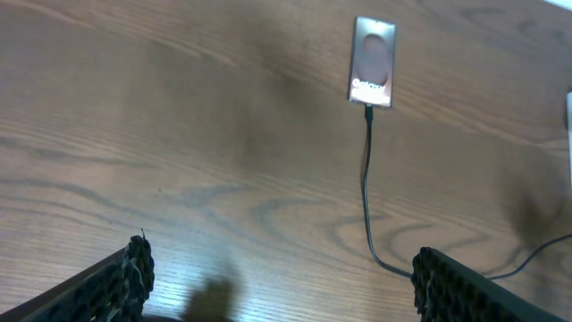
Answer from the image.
Input: Quick one: depth of pixel column 217, row 196, in centimeters? Round it.
Output: 42cm
Input: What's the range from the camera to pixel column 193, row 265, in centimeters? Round it.
Output: 39cm
Input: What's the distance to pixel column 109, row 142 from the camera position, in centimeters? Round it.
Output: 40cm
Input: What's the 3D distance pixel column 109, row 142 to pixel column 217, row 196, in centimeters? Round it.
Output: 17cm
Input: I'm checking: pixel column 108, row 104 further than 63cm from the camera? Write 1 for yes and 0 for no.
Output: 0
Input: Judging from the image, how far is pixel column 535, row 35 from pixel column 343, row 88, in centimeters? Round it.
Output: 46cm
Input: Which of pixel column 343, row 88 and pixel column 535, row 35 is at the greater distance from the camera?
Output: pixel column 535, row 35
Input: Tell me if pixel column 470, row 55 is nearer to the camera than 30cm. Write 1 for yes and 0 for no.
Output: 0
